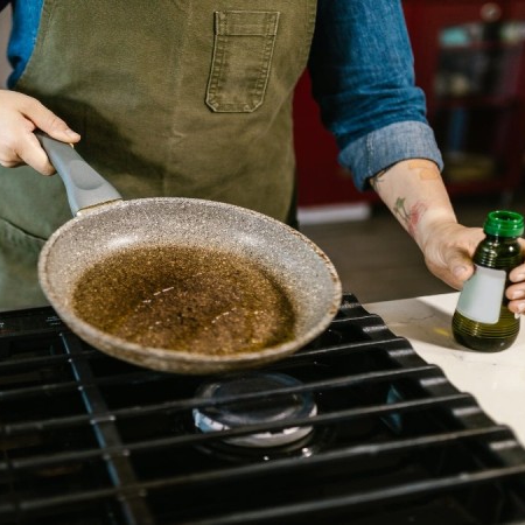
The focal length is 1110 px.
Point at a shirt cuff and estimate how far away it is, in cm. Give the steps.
Location: (389, 149)
Edges: (341, 163), (433, 137)
Span in pixels = √((433 - 341)² + (163 - 137)²) = 96 px
Physical span ≈ 10.3 cm
Distance from the camera = focal length × physical span / span in pixels = 1110 × 10.3 / 96 = 119.1 cm
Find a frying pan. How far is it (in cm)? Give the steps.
Location: (191, 231)
Edges: (51, 236), (336, 313)
Span in pixels = √((336 - 51)² + (313 - 236)²) = 295 px
Physical span ≈ 26.2 cm
Distance from the camera = focal length × physical span / span in pixels = 1110 × 26.2 / 295 = 98.6 cm
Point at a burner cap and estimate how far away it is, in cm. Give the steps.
Location: (254, 408)
Edges: (194, 408), (316, 412)
Span in pixels = √((316 - 194)² + (412 - 408)²) = 122 px
Physical span ≈ 10.3 cm
Distance from the camera = focal length × physical span / span in pixels = 1110 × 10.3 / 122 = 93.7 cm
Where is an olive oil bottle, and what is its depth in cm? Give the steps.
Location: (490, 287)
Edges: (478, 350), (506, 210)
Span in pixels = √((506 - 478)² + (350 - 210)²) = 143 px
Physical span ≈ 13.0 cm
Distance from the camera = focal length × physical span / span in pixels = 1110 × 13.0 / 143 = 100.9 cm
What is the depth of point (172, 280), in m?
0.989
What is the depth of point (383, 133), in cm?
120.2
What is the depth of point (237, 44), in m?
1.187
